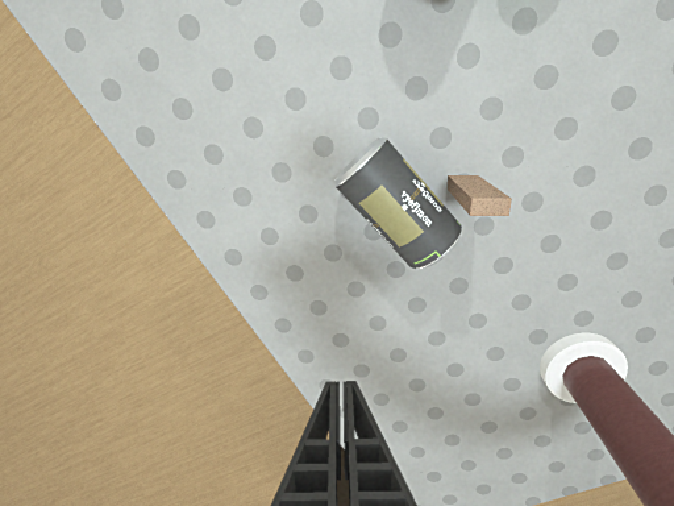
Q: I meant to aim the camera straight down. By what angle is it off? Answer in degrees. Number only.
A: 22
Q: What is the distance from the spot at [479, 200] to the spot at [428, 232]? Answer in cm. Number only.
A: 6.3
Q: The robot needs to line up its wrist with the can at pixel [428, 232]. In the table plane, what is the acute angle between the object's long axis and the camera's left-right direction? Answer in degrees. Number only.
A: 47
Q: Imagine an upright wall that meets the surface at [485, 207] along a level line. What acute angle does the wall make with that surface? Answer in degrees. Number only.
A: 90
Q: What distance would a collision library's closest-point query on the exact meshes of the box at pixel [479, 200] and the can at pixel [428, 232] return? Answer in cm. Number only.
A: 1.2
